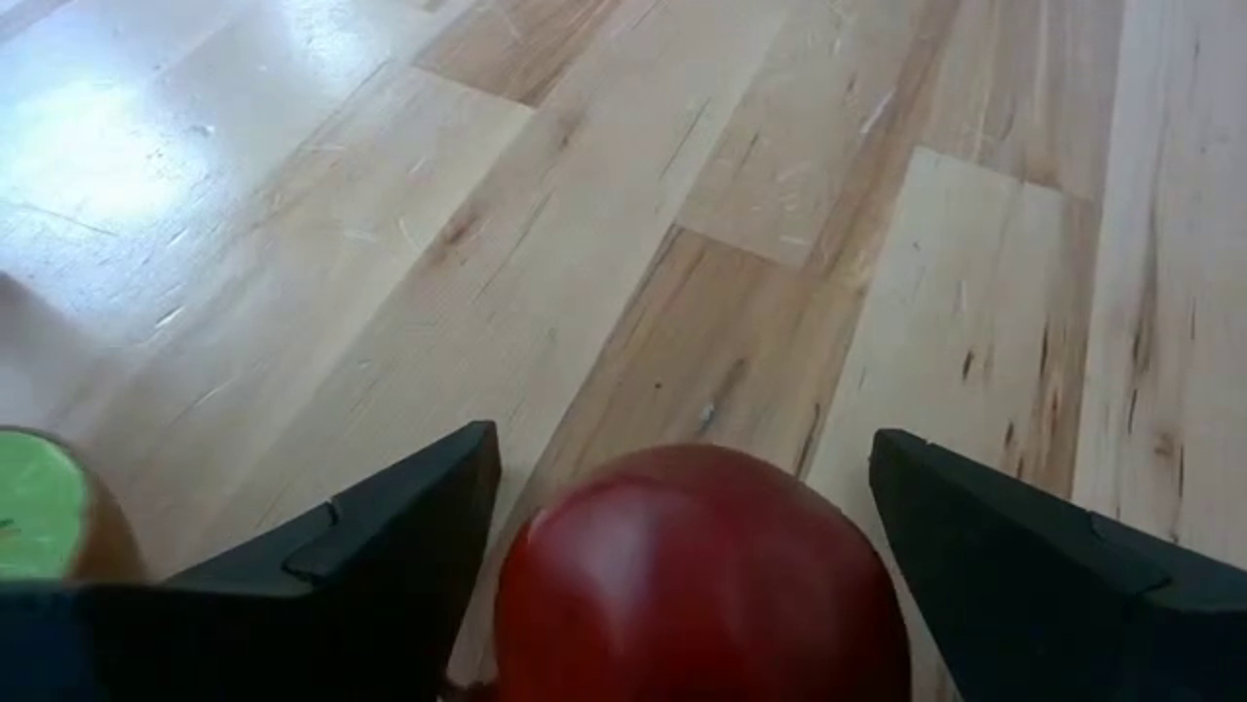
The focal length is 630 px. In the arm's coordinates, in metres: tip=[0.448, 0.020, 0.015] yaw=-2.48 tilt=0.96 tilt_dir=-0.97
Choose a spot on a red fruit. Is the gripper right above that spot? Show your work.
Red fruit: at (700, 584)
Going straight down, the gripper lands at: (685, 466)
Gap right in the picture: about -0.003 m
Gap up in the picture: about -0.027 m
Picture right, in the arm's axes = (cos(yaw), sin(yaw)) = (cos(-2.48), sin(-2.48)) = (-0.789, -0.614)
Picture up, in the arm's axes = (-sin(yaw), cos(yaw)) = (0.614, -0.789)
Move = gap right * picture right + gap up * picture up = -0.003 * (-0.789, -0.614) + (-0.027) * (0.614, -0.789) = (-0.014, 0.023) m
Goal = tip + move = (0.448, 0.020) + (-0.014, 0.023) = (0.434, 0.043) m
Length of the move = sqrt((-0.014)^2 + 0.023^2) = 0.027 m
Lined up (within 0.02 m)? 0.027 >= 0.02, so no
